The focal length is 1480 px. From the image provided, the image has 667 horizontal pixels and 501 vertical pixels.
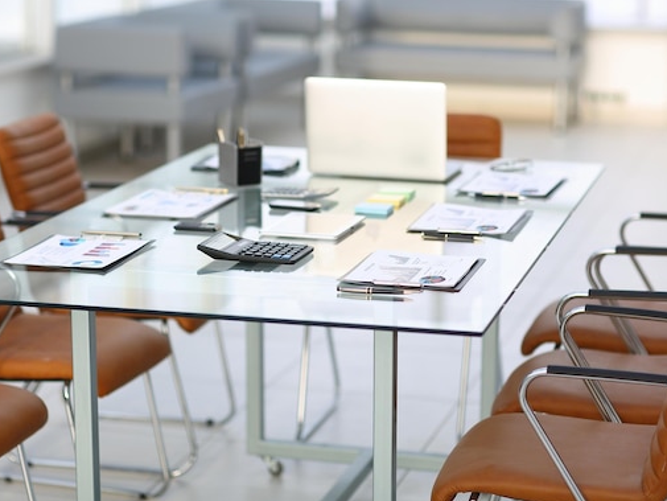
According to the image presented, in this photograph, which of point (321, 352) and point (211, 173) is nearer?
point (211, 173)

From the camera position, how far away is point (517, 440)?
315cm

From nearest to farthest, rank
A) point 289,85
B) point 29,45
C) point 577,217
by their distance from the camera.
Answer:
point 577,217 → point 29,45 → point 289,85

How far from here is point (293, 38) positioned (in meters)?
11.9

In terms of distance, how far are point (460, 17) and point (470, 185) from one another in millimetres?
6797

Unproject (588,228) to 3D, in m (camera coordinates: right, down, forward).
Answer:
(1.29, -0.11, 7.48)

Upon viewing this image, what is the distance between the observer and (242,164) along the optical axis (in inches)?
172

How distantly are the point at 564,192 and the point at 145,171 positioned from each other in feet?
16.9

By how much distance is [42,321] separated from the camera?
416 centimetres

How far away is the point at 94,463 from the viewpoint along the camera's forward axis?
10.9 ft

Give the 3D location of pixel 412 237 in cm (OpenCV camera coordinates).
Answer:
(20, -3, 372)

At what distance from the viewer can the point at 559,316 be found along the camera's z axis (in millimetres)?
3441

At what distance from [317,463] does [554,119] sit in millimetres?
6830

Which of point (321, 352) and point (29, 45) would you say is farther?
point (29, 45)

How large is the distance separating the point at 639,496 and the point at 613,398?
0.60 metres

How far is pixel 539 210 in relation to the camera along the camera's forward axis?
13.3 feet

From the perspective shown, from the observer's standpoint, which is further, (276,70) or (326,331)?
(276,70)

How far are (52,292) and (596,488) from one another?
3.99 ft

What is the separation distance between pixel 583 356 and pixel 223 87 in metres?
5.79

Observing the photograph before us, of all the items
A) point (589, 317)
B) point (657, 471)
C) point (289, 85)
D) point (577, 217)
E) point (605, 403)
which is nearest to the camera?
point (657, 471)

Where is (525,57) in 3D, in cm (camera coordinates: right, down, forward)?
(133, -134, 1028)

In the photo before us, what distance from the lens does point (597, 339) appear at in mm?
3946

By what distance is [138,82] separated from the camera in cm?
910
